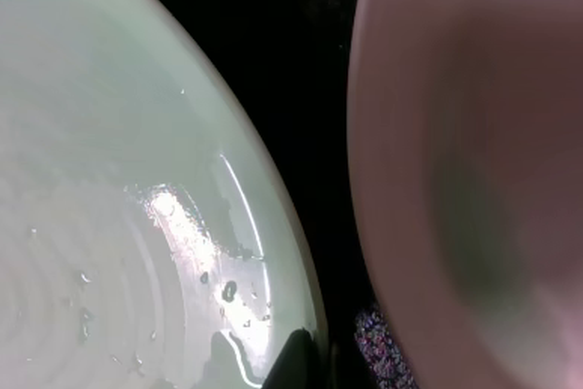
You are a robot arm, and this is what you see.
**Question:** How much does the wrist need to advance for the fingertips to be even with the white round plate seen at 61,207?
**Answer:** 2 cm

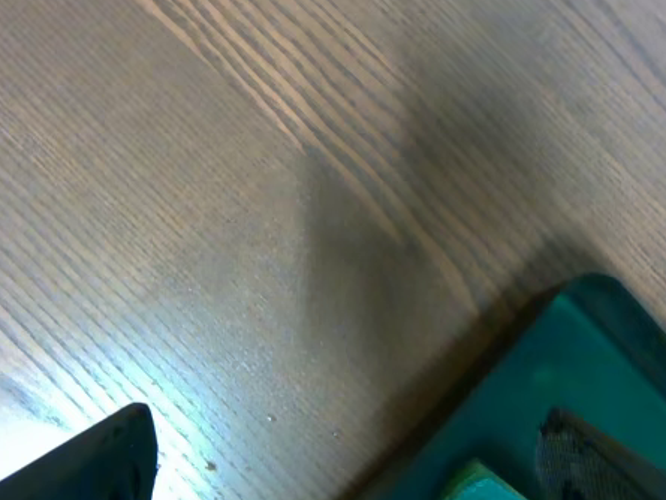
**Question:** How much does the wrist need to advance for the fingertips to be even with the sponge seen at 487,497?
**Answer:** 9 cm

